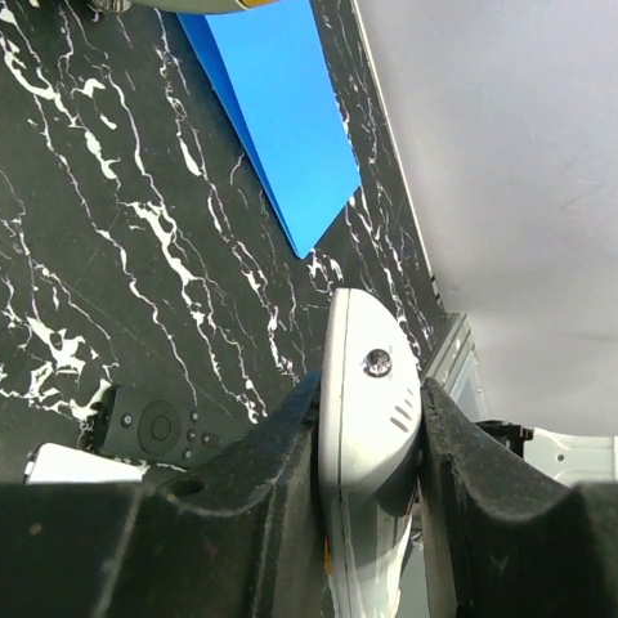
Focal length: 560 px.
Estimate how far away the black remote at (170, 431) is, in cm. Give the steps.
Actual size ≈ 3.3 cm
Edges: (163, 462), (177, 407)
Size in the image = √((177 - 163)² + (462 - 407)²) = 57 px
Depth = focal length × actual size / size in the image = 560 × 3.3 / 57 = 32.4 cm
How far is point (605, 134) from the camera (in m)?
0.660
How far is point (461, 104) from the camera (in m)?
0.709
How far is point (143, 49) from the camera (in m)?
0.357
